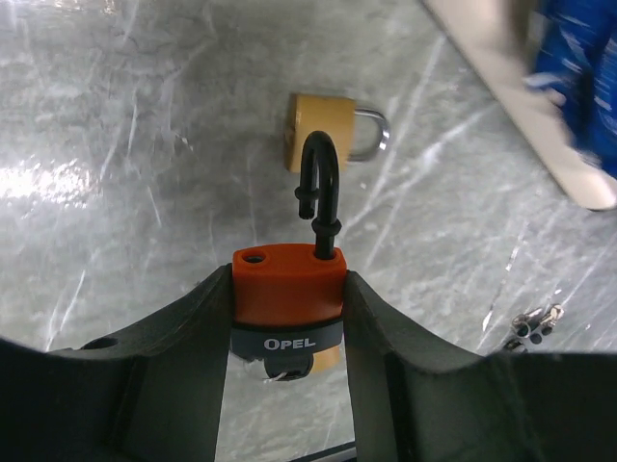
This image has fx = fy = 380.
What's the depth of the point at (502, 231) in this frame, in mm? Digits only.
287
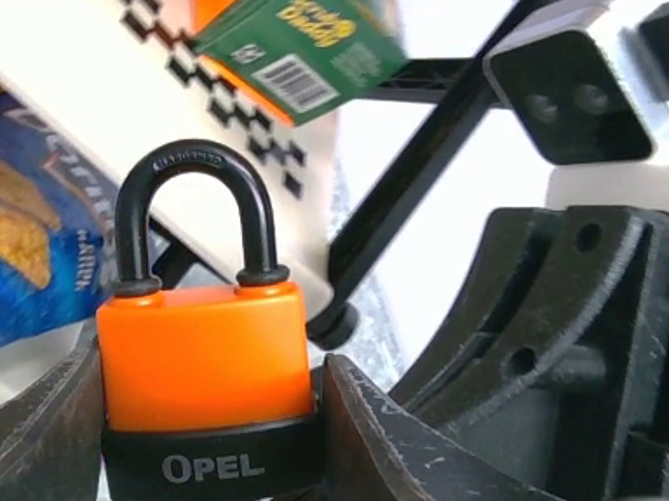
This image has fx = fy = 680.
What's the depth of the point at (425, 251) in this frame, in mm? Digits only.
942
